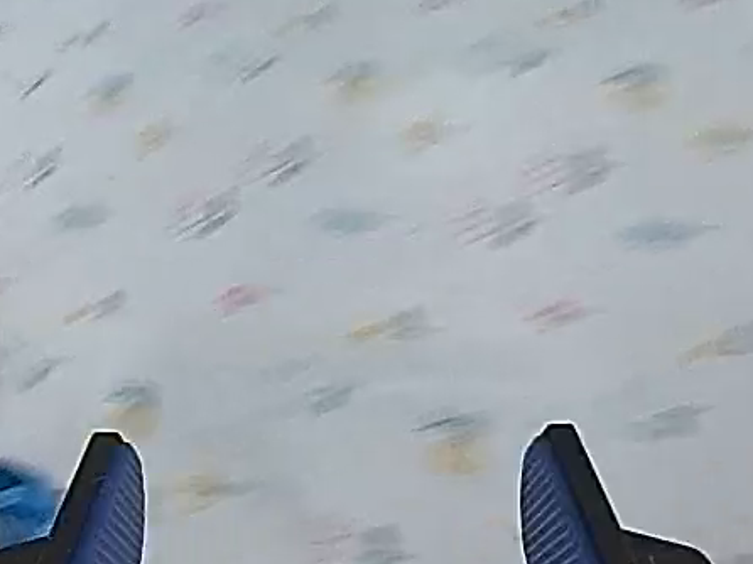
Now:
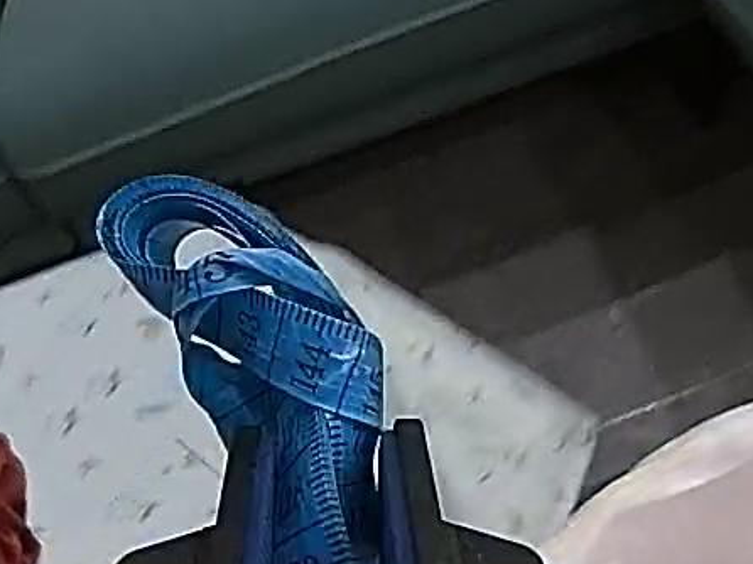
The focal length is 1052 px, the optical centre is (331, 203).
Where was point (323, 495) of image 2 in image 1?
moved
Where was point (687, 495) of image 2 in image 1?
out of view
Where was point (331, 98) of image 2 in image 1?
out of view
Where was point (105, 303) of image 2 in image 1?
out of view
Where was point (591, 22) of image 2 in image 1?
out of view
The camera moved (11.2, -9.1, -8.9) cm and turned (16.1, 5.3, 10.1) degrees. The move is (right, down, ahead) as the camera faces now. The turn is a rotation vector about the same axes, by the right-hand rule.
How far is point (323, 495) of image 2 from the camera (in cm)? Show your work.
In image 1: it moved, so can't triangulate
Depth by eye ≈ 11.3 cm
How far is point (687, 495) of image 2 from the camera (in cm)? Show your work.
In image 1: out of view, so can't triangulate
Depth by eye ≈ 34.8 cm
